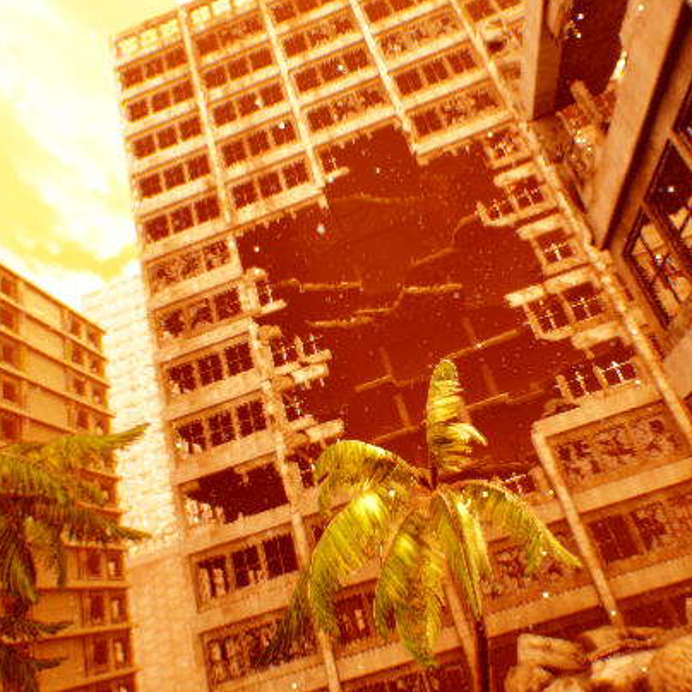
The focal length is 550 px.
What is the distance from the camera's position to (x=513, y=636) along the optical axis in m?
18.4

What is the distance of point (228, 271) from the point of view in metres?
27.4

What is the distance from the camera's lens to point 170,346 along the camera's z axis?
26478mm

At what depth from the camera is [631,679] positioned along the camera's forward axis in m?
13.4

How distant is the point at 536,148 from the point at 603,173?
273 cm

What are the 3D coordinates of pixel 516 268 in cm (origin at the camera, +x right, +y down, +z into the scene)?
(1056, -474, 3385)

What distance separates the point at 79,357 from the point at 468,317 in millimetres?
35908

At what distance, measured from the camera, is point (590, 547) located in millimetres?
18692

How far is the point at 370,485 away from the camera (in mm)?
10528

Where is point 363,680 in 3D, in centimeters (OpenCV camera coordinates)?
(65, 1200, 1893)

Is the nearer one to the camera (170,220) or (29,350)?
(170,220)

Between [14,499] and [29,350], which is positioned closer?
[14,499]

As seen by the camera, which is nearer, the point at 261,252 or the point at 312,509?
the point at 312,509

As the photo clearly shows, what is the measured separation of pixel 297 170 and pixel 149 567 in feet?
192

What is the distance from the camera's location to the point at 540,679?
1569 centimetres

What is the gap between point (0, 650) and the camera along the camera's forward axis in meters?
12.4

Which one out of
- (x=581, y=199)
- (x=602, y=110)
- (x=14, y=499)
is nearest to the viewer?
(x=581, y=199)

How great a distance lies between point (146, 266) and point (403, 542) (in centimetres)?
2370

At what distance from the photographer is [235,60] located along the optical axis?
33471mm

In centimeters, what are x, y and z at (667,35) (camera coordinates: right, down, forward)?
(356, -342, 616)

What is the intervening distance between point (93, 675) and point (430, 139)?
39.6 metres

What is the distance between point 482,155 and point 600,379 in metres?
14.0

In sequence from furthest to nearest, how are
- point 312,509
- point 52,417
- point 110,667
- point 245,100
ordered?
point 52,417
point 110,667
point 245,100
point 312,509
